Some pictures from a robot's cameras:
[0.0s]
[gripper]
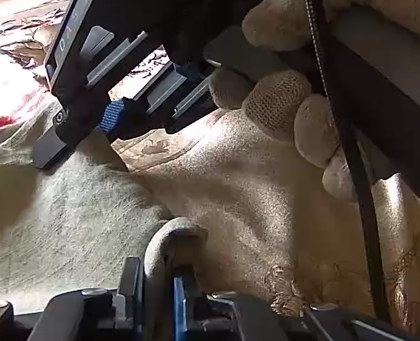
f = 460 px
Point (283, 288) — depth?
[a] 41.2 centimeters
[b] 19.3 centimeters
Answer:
b
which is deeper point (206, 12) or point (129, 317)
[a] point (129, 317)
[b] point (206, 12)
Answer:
b
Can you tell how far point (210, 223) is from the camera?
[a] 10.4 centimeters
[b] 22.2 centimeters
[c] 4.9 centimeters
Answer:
b
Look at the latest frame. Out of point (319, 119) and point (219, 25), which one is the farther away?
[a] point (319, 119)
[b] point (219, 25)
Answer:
b
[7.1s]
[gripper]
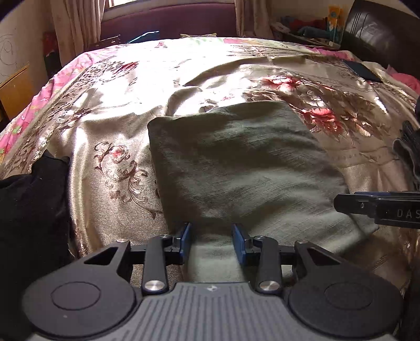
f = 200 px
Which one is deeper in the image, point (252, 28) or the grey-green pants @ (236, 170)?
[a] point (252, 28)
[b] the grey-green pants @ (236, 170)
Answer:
a
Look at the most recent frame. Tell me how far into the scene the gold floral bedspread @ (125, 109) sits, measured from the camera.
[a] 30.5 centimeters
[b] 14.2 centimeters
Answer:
a
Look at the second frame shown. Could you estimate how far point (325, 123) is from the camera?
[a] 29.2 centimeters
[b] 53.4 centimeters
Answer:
a
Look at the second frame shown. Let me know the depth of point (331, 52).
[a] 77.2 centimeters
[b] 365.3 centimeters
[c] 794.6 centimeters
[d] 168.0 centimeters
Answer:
a
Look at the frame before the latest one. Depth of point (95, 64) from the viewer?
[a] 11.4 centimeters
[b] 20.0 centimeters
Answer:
b
